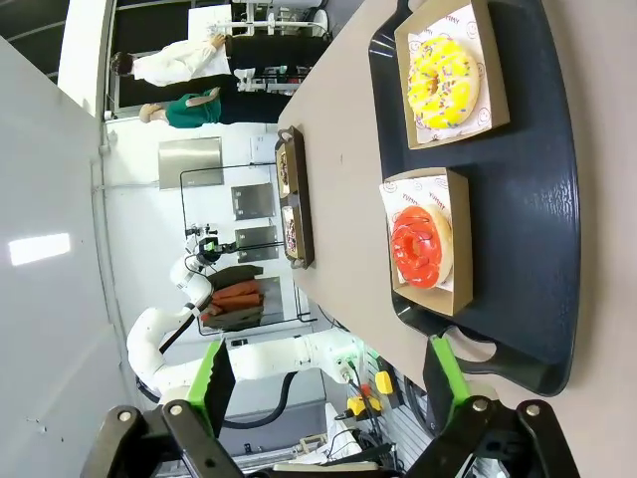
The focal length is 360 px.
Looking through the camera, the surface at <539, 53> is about 220mm away.
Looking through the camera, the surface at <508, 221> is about 294mm away.
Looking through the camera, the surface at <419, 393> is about 767mm away.
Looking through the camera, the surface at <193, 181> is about 4312mm away.
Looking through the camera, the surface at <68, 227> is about 2982mm away.
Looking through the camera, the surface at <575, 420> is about 221mm away.
